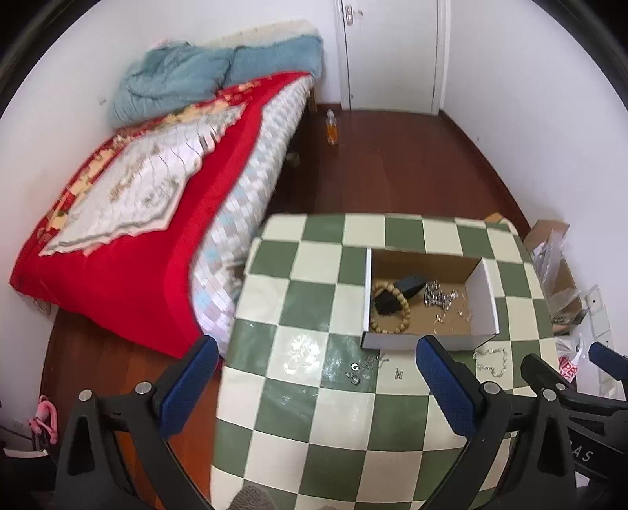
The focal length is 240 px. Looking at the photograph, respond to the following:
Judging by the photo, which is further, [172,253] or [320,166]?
[320,166]

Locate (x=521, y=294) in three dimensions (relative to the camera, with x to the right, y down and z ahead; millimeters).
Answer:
(376, 50, 320)

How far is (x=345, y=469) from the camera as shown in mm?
222

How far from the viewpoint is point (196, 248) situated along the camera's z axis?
39.5 cm

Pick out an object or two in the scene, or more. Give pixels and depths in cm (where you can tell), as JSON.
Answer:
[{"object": "silver chain bracelet", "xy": [493, 361]}, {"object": "wooden bead bracelet", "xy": [393, 310]}, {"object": "open cardboard box", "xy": [487, 290], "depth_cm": 27.0}, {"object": "red quilt", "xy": [147, 274], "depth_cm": 36.5}, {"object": "green-and-cream checked table", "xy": [298, 424], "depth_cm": 26.4}]

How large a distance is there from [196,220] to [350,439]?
0.452 meters

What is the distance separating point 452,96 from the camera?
1416 mm

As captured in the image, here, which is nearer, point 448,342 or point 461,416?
point 461,416

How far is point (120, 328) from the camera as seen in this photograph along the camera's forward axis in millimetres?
513

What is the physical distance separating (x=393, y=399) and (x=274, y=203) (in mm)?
1068

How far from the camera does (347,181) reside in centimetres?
121.4

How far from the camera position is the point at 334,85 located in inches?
66.48

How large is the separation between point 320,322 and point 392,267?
135mm

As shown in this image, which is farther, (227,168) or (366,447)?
(227,168)

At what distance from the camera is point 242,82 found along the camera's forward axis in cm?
132.3

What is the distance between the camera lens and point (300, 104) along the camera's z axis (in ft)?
3.179

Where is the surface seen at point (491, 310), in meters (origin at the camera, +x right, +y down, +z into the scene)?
(0.231, 0.058, 0.251)

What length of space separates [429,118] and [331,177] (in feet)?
4.467
